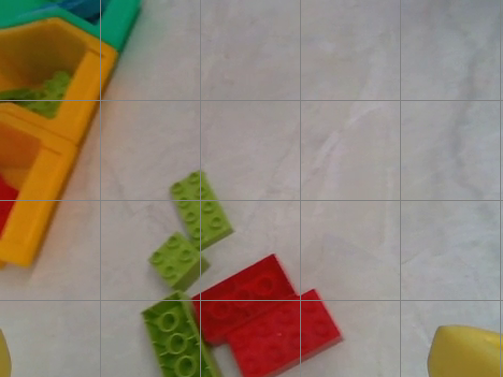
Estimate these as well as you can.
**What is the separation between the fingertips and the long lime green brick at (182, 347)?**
Approximately 195 mm.

